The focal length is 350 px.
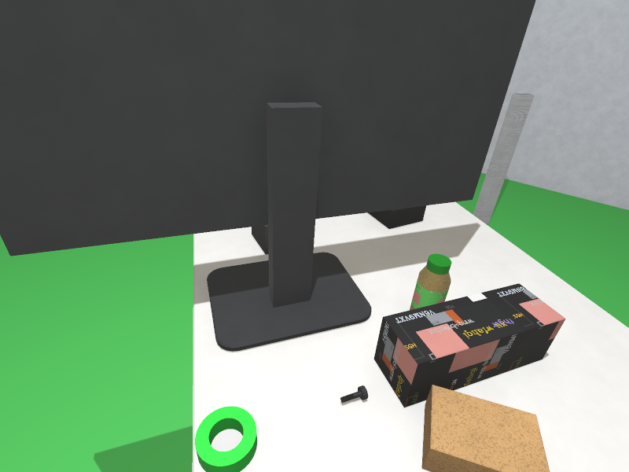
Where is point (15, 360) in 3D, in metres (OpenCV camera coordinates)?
(-1.005, 0.418, 1.187)

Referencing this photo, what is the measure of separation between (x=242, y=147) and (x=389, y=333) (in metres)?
0.265

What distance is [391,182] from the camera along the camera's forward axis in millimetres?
488

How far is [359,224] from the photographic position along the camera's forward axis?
0.737 m

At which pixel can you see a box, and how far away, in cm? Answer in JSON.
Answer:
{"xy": [479, 436], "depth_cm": 32.9}

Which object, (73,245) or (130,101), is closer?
(130,101)

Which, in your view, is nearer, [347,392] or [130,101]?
[130,101]

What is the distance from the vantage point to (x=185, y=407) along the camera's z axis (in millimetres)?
1078

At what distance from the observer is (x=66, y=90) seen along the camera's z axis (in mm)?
315

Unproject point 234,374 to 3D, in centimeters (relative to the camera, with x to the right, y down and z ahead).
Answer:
(-9.3, 16.1, 41.4)

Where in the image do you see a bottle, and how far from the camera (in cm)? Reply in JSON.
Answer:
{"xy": [432, 282], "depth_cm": 46.9}

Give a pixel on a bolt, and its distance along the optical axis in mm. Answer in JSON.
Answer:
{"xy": [359, 393], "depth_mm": 390}

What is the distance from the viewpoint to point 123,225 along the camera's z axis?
394mm

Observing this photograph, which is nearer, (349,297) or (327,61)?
(327,61)

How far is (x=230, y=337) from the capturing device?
0.447m

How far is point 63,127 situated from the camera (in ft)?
1.078

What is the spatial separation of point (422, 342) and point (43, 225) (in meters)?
0.414

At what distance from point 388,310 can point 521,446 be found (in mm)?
229

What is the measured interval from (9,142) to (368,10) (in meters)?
0.366

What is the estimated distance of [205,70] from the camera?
0.344m
